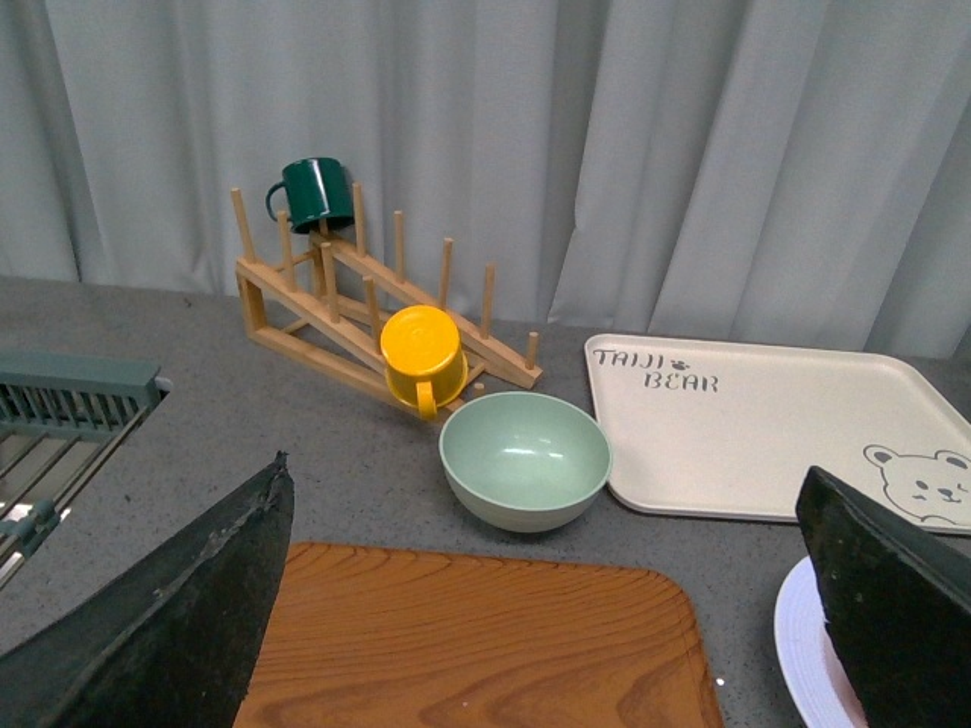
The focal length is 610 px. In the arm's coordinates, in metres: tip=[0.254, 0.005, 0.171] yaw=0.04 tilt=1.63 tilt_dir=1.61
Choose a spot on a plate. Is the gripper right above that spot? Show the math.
Plate: at (797, 645)
Spot straight below the gripper: below the picture
Offset right in the picture: about 0.194 m
Offset up in the picture: about 0.176 m
Picture right, in the arm's axes = (cos(yaw), sin(yaw)) = (cos(0.04), sin(0.04)) = (0.999, 0.040)
Picture up, in the arm's axes = (-sin(yaw), cos(yaw)) = (-0.040, 0.999)
Move = offset right * picture right + offset up * picture up = 0.194 * (0.999, 0.040) + 0.176 * (-0.040, 0.999) = (0.187, 0.184) m
Target = tip + move = (0.254, 0.005) + (0.187, 0.184) = (0.441, 0.189) m
Distance to move = sqrt(0.187^2 + 0.184^2) = 0.262 m
Lined up (within 0.02 m)? 0.262 >= 0.02, so no
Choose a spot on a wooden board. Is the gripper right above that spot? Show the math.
Wooden board: at (386, 637)
Spot straight below the gripper: below the picture
Offset right in the picture: about -0.065 m
Offset up in the picture: about 0.184 m
Picture right, in the arm's axes = (cos(yaw), sin(yaw)) = (cos(0.04), sin(0.04)) = (0.999, 0.040)
Picture up, in the arm's axes = (-sin(yaw), cos(yaw)) = (-0.040, 0.999)
Move = offset right * picture right + offset up * picture up = -0.065 * (0.999, 0.040) + 0.184 * (-0.040, 0.999) = (-0.072, 0.181) m
Target = tip + move = (0.254, 0.005) + (-0.072, 0.181) = (0.182, 0.186) m
Distance to move = sqrt((-0.072)^2 + 0.181^2) = 0.195 m
Lined up (within 0.02 m)? 0.195 >= 0.02, so no
